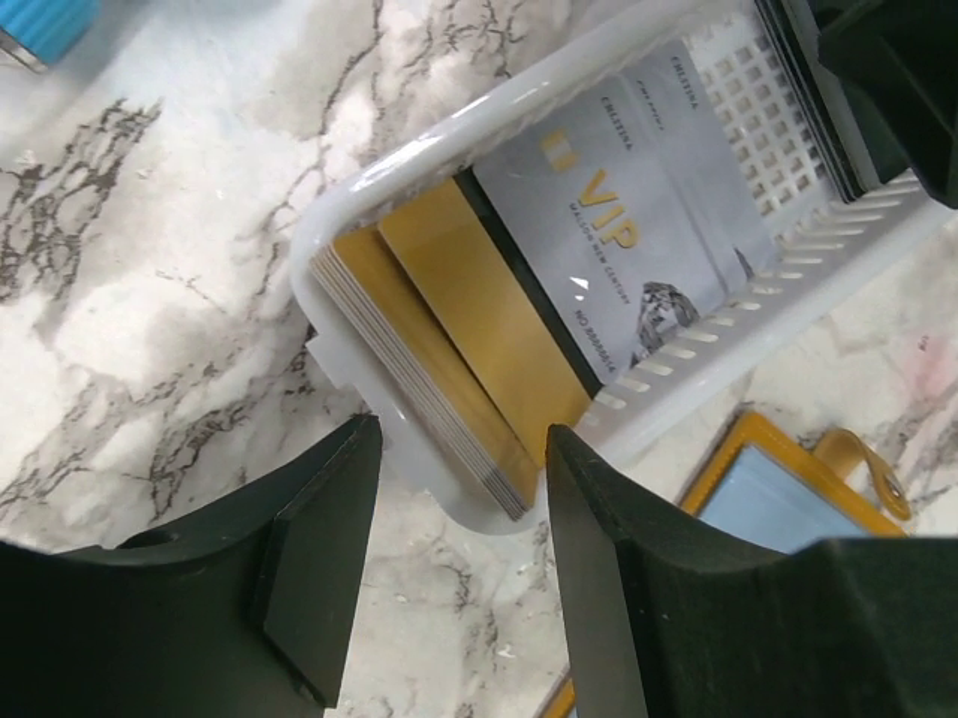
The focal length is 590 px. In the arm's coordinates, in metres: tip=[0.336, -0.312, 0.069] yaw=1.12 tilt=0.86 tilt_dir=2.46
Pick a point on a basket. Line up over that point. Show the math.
Basket: pixel (836, 246)
Going straight down, the gripper lands at: (454, 437)
Error right in the picture: about 0.138 m
Error up in the picture: about 0.057 m
Picture right, in the arm's axes = (cos(yaw), sin(yaw)) = (cos(1.12), sin(1.12)) = (0.436, 0.900)
Picture up, in the arm's axes = (-sin(yaw), cos(yaw)) = (-0.900, 0.436)
Move = error right * picture right + error up * picture up = 0.138 * (0.436, 0.900) + 0.057 * (-0.900, 0.436) = (0.009, 0.149) m
Target = tip + move = (0.336, -0.312) + (0.009, 0.149) = (0.345, -0.163) m
Length of the move = sqrt(0.009^2 + 0.149^2) = 0.149 m
Lined up before moving (within 0.02 m)? 0.149 >= 0.02, so no
